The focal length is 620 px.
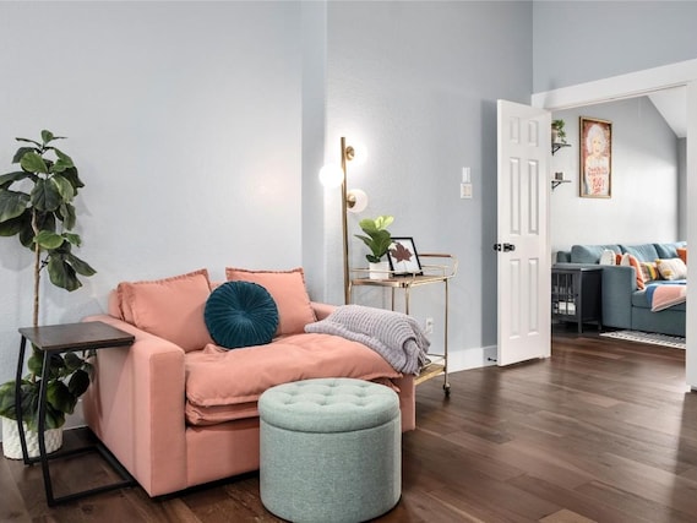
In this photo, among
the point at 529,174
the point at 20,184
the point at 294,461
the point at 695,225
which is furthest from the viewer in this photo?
the point at 529,174

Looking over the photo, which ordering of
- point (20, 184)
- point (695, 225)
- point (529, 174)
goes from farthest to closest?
point (529, 174) → point (695, 225) → point (20, 184)

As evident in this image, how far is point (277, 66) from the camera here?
3.84m

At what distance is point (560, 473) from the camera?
254 cm

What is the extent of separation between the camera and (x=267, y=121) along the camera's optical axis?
381 centimetres

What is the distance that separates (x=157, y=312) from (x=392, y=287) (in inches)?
57.4

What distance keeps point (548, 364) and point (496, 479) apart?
240 centimetres

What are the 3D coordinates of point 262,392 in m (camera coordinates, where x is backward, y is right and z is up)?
(-2.49, -0.34, -0.53)

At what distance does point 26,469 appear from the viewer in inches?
104

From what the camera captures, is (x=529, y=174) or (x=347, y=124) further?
(x=529, y=174)

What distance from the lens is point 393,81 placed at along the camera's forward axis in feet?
13.5

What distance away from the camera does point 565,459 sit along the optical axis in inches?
106

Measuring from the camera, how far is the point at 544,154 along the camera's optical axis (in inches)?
191

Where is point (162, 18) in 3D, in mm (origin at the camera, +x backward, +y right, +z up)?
(-3393, -1014, 1323)

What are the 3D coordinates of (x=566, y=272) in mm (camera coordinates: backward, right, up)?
(-6372, 2267, -115)

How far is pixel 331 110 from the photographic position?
379 cm

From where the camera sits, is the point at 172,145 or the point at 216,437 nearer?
the point at 216,437

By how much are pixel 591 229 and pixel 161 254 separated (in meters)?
5.67

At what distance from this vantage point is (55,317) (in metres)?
3.12

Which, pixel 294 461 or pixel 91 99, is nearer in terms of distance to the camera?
pixel 294 461

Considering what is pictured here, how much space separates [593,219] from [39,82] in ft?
20.7

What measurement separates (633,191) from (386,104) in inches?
210

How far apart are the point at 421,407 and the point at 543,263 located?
1.96 m
